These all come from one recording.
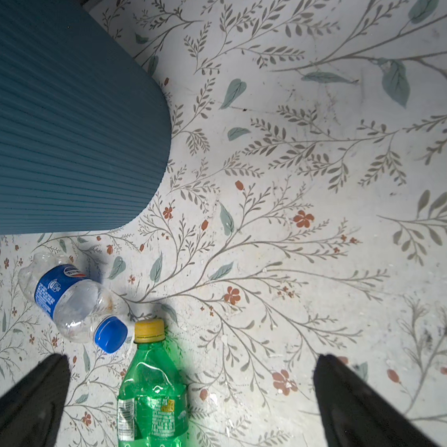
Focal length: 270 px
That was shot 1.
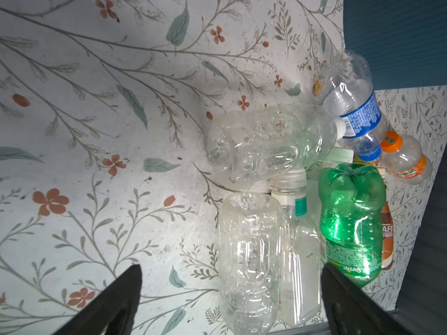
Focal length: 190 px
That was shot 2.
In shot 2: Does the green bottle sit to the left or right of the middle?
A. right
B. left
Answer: A.
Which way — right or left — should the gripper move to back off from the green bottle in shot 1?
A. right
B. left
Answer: A.
